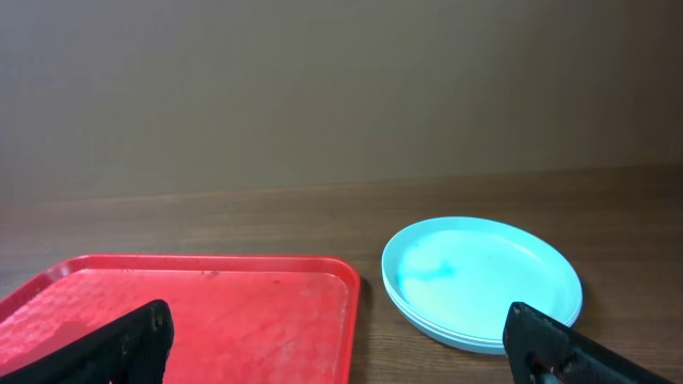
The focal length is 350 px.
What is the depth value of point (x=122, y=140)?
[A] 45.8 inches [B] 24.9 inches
[B] 24.9 inches
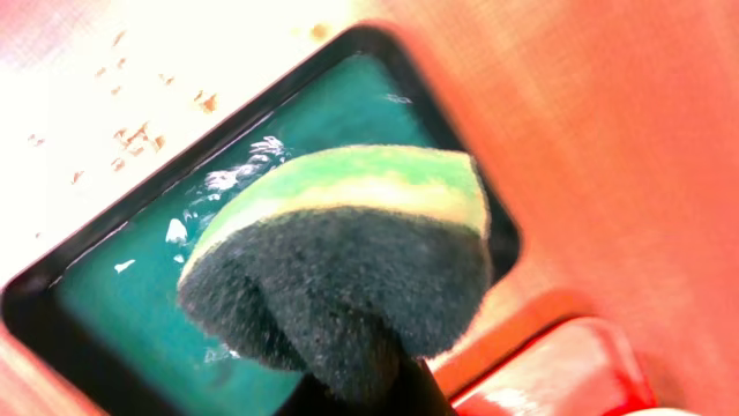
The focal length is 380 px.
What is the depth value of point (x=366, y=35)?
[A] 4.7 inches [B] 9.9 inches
[B] 9.9 inches
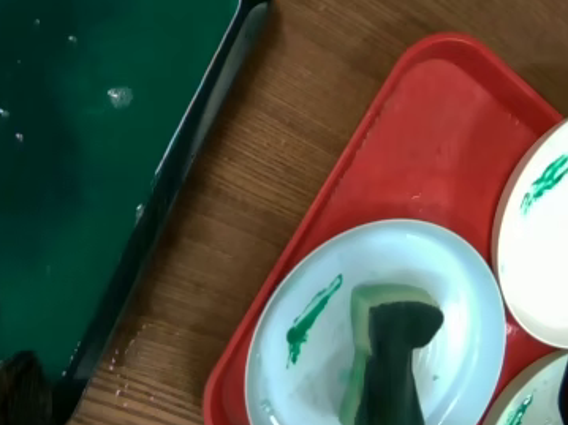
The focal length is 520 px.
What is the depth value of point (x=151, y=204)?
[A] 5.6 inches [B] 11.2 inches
[B] 11.2 inches
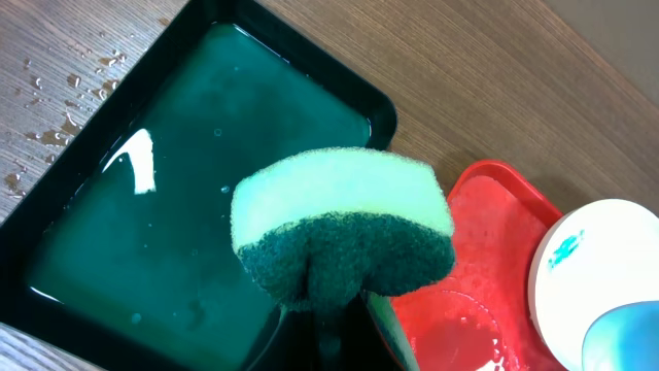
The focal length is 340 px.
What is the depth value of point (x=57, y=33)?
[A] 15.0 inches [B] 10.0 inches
[B] 10.0 inches
